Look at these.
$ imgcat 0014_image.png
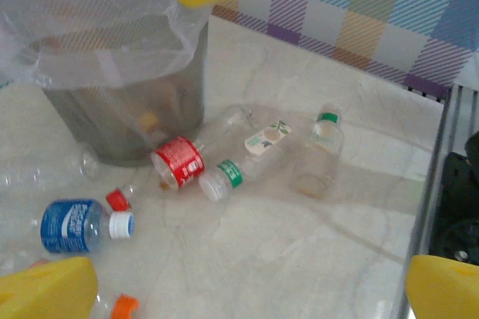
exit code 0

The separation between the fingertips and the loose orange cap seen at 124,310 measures 279 millimeters.
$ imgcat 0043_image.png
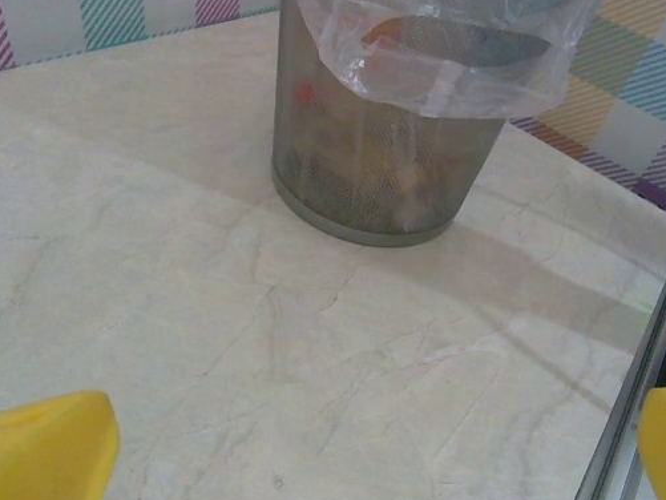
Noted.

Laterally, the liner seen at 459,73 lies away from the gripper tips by 61 millimeters right.
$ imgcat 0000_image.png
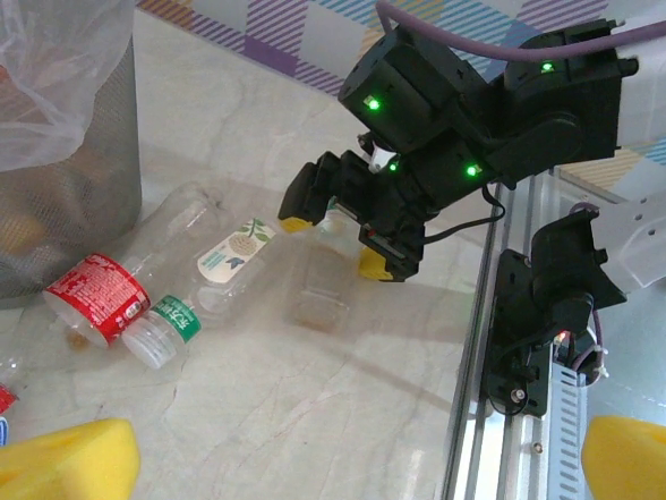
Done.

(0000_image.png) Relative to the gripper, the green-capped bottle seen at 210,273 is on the left.
